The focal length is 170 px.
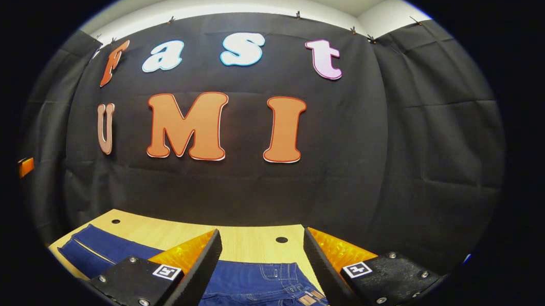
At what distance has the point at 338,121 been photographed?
2.152 feet

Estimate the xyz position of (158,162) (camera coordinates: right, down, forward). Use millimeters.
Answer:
(-439, 38, 522)

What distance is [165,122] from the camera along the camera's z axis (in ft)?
1.662

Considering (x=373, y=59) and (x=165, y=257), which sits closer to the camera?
(x=165, y=257)

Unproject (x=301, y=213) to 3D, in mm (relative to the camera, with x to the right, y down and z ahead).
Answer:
(133, 301, 676)

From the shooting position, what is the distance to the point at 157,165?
0.523m

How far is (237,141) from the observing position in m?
0.572

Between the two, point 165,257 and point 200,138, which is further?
point 200,138

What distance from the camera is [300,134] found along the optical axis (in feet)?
2.050

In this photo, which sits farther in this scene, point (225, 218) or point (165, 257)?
point (225, 218)

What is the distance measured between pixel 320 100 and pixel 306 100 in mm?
68

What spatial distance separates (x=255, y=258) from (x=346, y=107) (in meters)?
0.767

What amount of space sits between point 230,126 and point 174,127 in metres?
0.209

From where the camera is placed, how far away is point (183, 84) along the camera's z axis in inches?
20.68

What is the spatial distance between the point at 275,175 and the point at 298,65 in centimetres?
54.6

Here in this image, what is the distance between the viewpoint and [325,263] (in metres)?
0.077

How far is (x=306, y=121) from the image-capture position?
62.5 centimetres

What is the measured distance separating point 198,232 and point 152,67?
0.859 m

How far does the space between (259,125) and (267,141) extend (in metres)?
0.071

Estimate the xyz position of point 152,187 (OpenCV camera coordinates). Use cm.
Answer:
(-49.2, 15.7, 53.1)

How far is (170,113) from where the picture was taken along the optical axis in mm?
509
